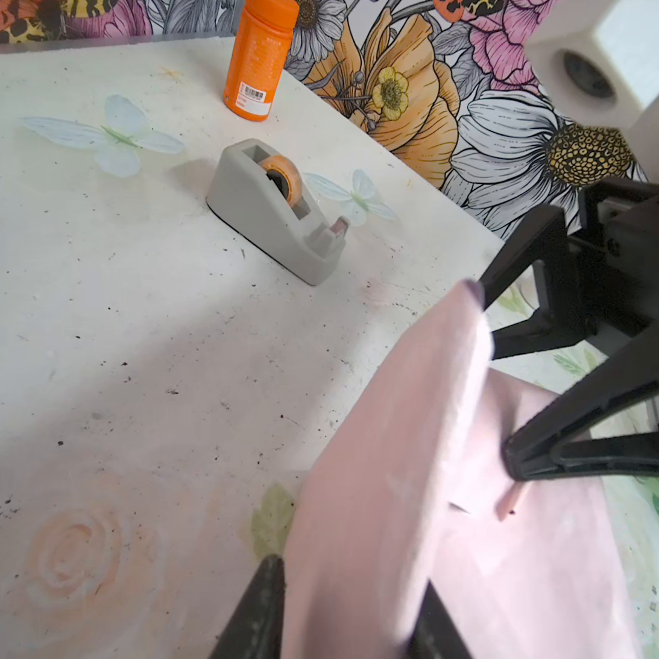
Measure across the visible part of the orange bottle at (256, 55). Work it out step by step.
True span ≈ 5.3 cm
Endpoints: (233, 50), (285, 62)
Apparent span = √((285 - 233)² + (62 - 50)²) = 53 px
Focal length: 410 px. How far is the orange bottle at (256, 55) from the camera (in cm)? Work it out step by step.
Distance = focal length · true span / apparent span = 410 · 5.3 / 53 = 41.0 cm
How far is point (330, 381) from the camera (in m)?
0.295
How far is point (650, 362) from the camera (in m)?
0.113
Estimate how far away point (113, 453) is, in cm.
20.6
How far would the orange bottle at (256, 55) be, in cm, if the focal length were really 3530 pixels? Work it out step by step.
Distance = focal length · true span / apparent span = 3530 · 5.3 / 53 = 353.0 cm
